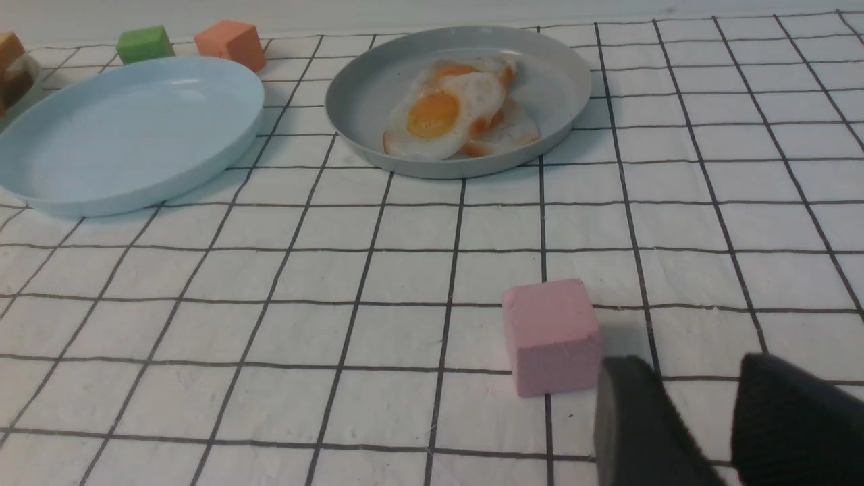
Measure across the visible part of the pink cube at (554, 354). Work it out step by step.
Actual size ≈ 4.8 cm
Edges: (545, 282), (560, 393)
Size in pixels = √((560 − 545)² + (393 − 282)²) = 112 px
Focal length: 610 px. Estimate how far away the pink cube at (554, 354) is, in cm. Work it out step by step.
Depth = focal length × actual size / size in pixels = 610 × 4.8 / 112 = 26.1 cm
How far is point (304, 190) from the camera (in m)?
0.395
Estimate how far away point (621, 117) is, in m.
0.422
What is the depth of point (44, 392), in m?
0.294
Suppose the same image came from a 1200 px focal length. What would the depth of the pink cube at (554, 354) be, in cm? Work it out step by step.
Depth = focal length × actual size / size in pixels = 1200 × 4.8 / 112 = 51.4 cm
